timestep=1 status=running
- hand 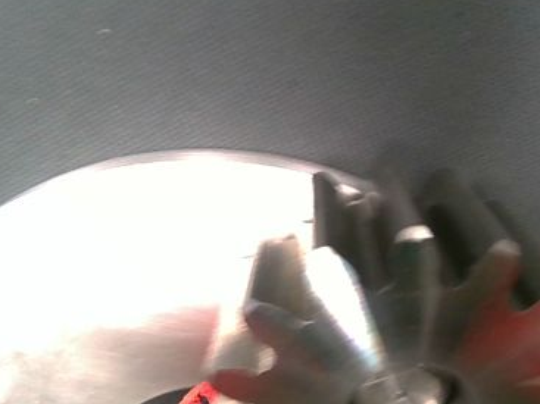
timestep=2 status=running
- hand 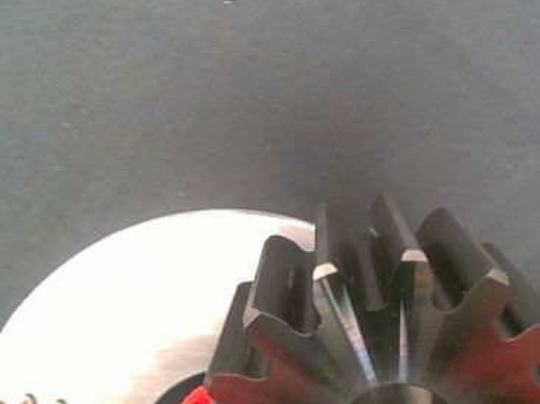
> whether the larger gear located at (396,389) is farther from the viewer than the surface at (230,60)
no
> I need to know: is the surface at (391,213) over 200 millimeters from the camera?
no
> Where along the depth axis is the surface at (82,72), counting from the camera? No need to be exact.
156 millimeters
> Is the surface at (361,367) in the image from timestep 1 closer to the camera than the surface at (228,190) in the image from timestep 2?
yes
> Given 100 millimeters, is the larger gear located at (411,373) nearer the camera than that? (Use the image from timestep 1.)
yes
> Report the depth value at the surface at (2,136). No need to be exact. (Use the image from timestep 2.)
157 millimeters
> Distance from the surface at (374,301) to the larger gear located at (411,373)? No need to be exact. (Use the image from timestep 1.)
15 millimeters
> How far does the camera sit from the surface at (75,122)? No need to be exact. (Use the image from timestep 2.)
157 millimeters
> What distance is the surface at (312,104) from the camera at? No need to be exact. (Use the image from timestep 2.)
158 millimeters
